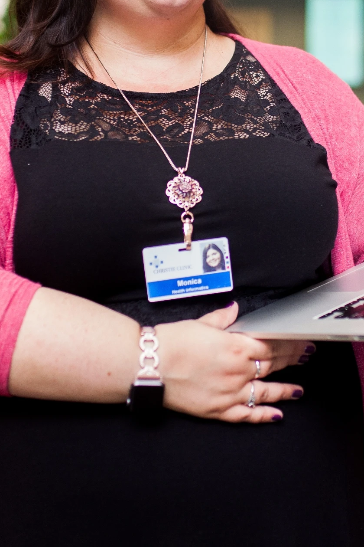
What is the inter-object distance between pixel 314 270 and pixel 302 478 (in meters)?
0.25

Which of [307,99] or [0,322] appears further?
[307,99]

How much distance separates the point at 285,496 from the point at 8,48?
2.22 ft

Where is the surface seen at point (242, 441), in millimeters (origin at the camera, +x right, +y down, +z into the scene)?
(71, 195, 1003)

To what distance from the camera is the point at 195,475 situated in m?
1.00

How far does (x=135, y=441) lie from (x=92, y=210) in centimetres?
27

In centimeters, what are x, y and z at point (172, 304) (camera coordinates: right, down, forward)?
(-1, 4, 103)

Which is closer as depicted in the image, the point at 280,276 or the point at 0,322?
the point at 0,322

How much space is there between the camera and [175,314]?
3.37 ft

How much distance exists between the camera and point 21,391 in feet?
2.98

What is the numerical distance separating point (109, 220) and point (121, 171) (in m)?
0.06

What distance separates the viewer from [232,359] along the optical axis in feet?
3.04

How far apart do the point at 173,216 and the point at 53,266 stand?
0.16 metres

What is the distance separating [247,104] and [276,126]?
5 cm

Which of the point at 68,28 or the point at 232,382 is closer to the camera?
the point at 232,382

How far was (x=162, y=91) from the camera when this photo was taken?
110cm

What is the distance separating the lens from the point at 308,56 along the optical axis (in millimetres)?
1210

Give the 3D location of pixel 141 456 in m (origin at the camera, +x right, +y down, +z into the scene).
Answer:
(-0.05, 0.21, 0.99)

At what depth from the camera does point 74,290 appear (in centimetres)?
102

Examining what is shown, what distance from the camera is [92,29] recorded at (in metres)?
1.14

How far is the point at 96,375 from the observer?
0.91 m
